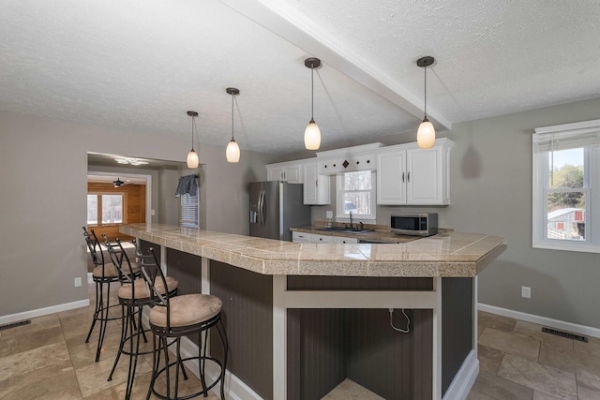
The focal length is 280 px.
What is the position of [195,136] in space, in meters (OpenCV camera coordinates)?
(-1.62, -0.99, 4.32)

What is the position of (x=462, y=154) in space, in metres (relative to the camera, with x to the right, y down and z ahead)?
(2.08, -0.59, 3.57)

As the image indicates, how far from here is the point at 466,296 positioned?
82.3 inches

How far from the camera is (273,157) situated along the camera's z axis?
5.93m

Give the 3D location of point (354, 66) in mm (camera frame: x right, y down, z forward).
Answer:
(385, -936, 1963)

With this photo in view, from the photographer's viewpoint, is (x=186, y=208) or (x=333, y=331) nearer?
(x=333, y=331)

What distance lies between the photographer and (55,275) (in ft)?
11.5

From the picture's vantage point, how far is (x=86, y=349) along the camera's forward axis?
2.57 meters

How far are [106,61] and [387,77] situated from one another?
2.14 meters

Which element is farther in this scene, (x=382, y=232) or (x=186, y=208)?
(x=186, y=208)

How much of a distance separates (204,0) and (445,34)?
1.42 metres

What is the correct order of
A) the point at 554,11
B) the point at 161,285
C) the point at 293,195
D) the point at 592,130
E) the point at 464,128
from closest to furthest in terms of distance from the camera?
1. the point at 554,11
2. the point at 161,285
3. the point at 592,130
4. the point at 464,128
5. the point at 293,195

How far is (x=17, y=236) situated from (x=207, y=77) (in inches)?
121

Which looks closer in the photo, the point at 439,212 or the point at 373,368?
the point at 373,368

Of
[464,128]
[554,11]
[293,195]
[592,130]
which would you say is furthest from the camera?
[293,195]

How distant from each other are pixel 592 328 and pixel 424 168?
2314 millimetres

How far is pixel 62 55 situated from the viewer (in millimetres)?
1961

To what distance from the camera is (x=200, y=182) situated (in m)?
5.02

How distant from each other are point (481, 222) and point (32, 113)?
5505 millimetres

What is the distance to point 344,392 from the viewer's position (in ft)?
6.21

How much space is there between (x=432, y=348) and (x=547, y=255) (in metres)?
2.53

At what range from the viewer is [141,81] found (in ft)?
7.80

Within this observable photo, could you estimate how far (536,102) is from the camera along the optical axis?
290 cm
